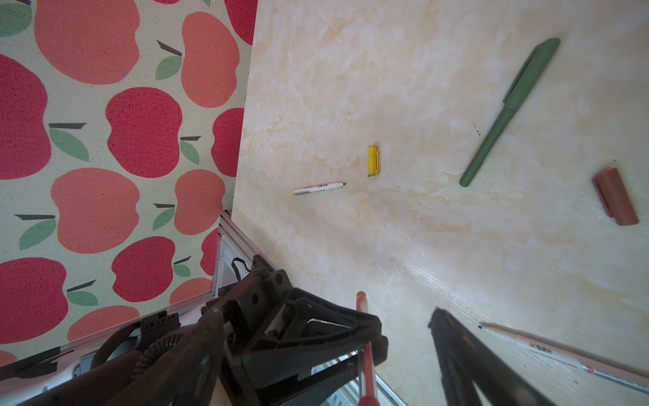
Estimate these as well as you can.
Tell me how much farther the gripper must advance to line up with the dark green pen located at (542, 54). 6.9 in.
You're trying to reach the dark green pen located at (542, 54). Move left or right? Right.
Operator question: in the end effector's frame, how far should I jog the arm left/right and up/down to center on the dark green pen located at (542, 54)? Right: 7.6 in and up: 4.1 in.
